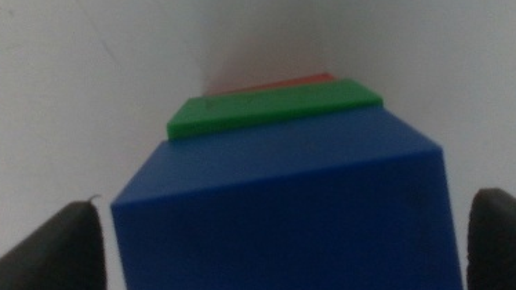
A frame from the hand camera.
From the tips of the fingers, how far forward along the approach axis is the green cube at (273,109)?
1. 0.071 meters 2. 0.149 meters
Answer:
1
